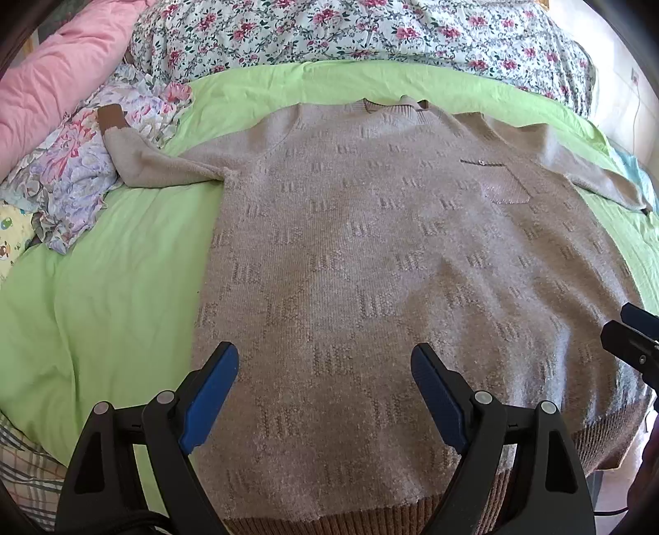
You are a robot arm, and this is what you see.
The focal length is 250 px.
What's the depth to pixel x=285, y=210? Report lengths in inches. Maybe 9.5 in.
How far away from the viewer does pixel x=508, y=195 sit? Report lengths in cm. Around 25.2 cm.
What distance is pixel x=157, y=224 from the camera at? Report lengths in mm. 260 mm or so.
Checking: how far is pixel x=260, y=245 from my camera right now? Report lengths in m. Approximately 0.218 m.
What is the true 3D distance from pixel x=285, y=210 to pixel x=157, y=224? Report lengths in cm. ~17.1 cm
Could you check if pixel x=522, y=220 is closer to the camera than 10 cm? No.
